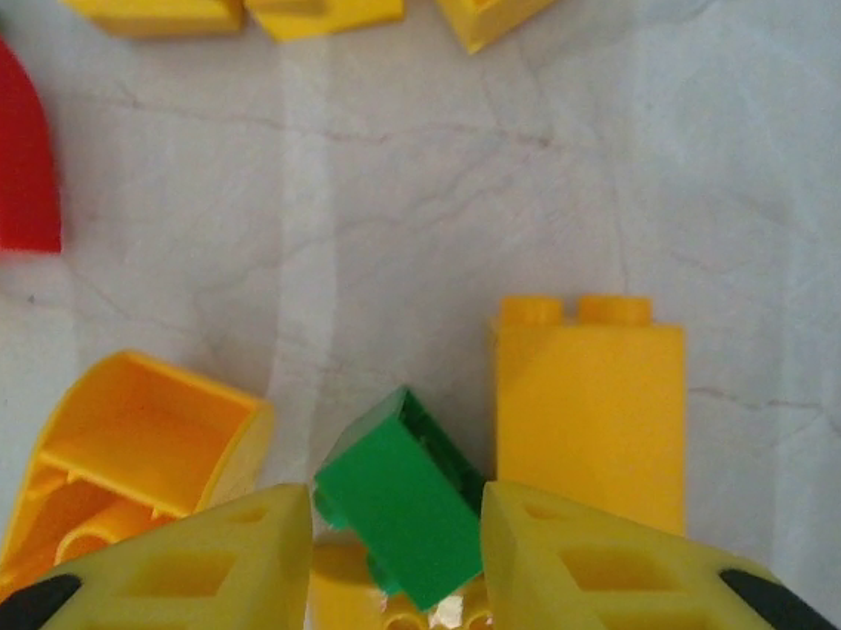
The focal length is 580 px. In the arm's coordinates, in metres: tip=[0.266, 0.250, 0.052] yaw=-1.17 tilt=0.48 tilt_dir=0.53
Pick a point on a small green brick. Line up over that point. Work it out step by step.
Small green brick: pixel (394, 481)
Where the gripper would land: (398, 493)
Offset right in the image ≈ 0.000 m
Offset up in the image ≈ 0.002 m
Image right, in the arm's axes = (cos(yaw), sin(yaw)) = (cos(-1.17), sin(-1.17)) = (0.390, -0.921)
Image up, in the arm's axes = (-sin(yaw), cos(yaw)) = (0.921, 0.390)
Move = offset right × image right + offset up × image up = 0.000 × (0.390, -0.921) + 0.002 × (0.921, 0.390) = (0.002, 0.001) m
Target = tip + move = (0.266, 0.250) + (0.002, 0.001) = (0.268, 0.251) m
Length of the move = √(0.002² + 0.001²) = 0.002 m
Lined up already (within 0.02 m)? 0.002 < 0.02, so yes
